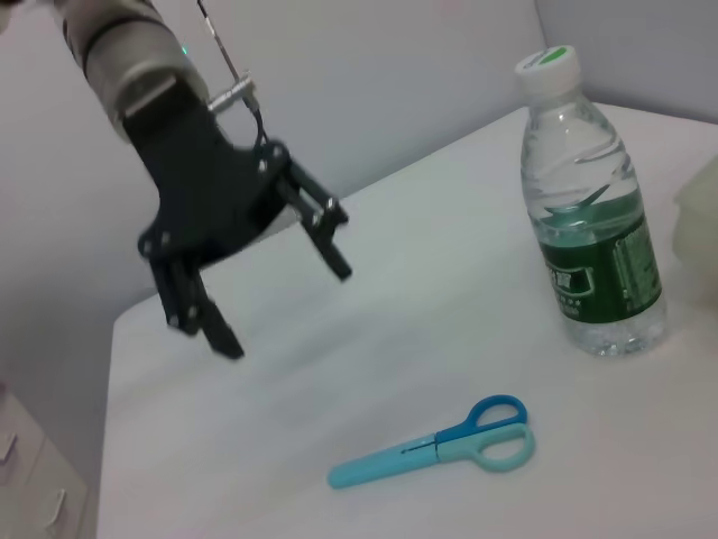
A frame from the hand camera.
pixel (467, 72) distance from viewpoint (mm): 847
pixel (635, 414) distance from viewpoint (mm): 360
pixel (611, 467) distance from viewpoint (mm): 337
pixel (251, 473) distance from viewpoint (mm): 443
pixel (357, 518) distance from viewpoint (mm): 374
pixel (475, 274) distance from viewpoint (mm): 549
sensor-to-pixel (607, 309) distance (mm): 383
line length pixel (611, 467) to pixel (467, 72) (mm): 614
